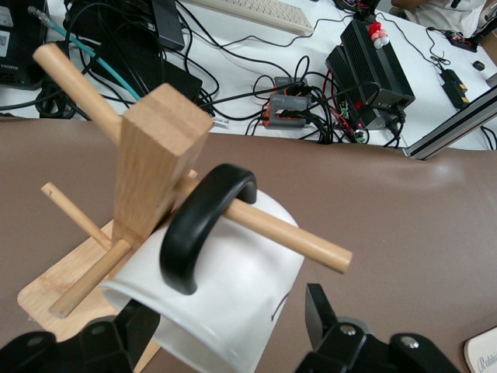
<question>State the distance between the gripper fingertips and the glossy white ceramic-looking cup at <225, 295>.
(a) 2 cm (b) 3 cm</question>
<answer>(b)</answer>
